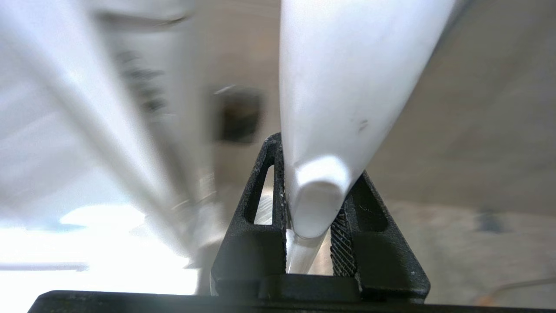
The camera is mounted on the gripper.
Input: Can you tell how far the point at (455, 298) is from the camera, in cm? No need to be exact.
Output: 78
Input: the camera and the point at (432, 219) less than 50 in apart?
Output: Yep
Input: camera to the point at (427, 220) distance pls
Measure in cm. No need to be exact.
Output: 93
